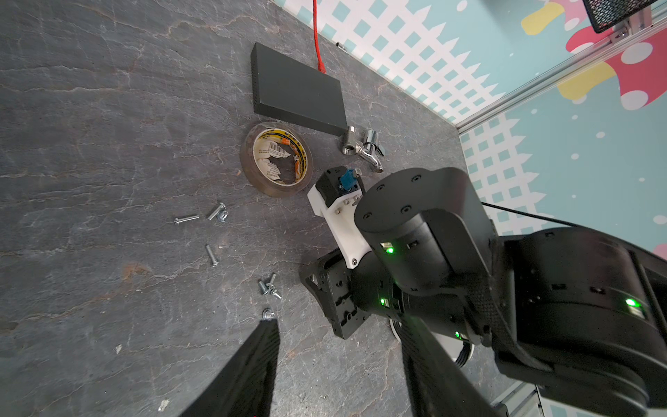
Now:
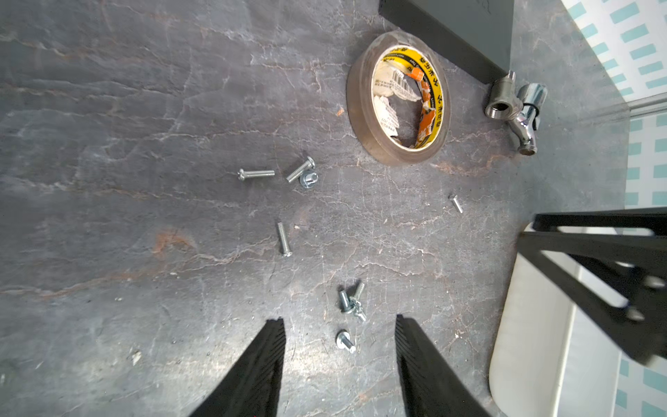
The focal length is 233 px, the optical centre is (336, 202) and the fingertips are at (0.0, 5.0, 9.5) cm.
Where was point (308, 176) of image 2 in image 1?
[222, 214]
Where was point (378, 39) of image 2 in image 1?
[253, 128]
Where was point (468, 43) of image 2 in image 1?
[315, 119]
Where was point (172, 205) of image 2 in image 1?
[133, 248]
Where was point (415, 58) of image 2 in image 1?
[282, 133]
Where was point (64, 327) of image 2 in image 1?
[67, 336]
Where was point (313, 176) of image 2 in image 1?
[226, 213]
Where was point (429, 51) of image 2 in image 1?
[292, 126]
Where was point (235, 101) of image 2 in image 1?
[166, 180]
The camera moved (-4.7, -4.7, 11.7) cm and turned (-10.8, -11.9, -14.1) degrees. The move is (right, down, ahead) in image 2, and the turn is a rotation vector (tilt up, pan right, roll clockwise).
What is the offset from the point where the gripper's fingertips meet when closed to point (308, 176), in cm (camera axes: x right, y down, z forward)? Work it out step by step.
In image 1: (222, 214)
Lens distortion: small
With the camera's turn undone = (222, 214) rotated by (10.8, 11.9, 14.1) degrees = (281, 150)
Shift in x = 281 - 308 = -27 px
Pixels from centre = 281 - 336 = -55 px
Depth = (focal length × move right - pixels from centre × move ahead) / shift = (233 × (-4.7) - (-55) × 11.7) / (-27) = (-1095.1 - (-643.5)) / (-27) = -451.6 / (-27) = 16.7 cm
Right of the camera = (x - centre x) × depth / focal length = (308 - 336) × 16.7 / 233 = -2.0 cm
Down from the camera = (y - centre y) × depth / focal length = (176 - 202) × 16.7 / 233 = -1.9 cm
Offset = (right, down, depth) - fingertips = (-2.0, -1.9, 16.7) - (0.0, 5.0, 9.5) = (-2.0, -6.9, 7.2) cm
Would the fingertips close on that exact spot? no
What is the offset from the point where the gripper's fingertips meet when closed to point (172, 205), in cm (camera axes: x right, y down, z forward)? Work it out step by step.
In image 1: (133, 248)
Lens distortion: small, but non-square pixels can throw off triangulation
Depth ≈ 13.2 cm
Right of the camera = (x - centre x) × depth / focal length = (172 - 336) × 13.2 / 233 = -9.3 cm
Down from the camera = (y - centre y) × depth / focal length = (205 - 202) × 13.2 / 233 = 0.2 cm
Offset = (right, down, depth) - fingertips = (-9.3, 0.2, 13.2) - (0.0, 5.0, 9.5) = (-9.3, -4.8, 3.7) cm
Would the fingertips close on that exact spot? no
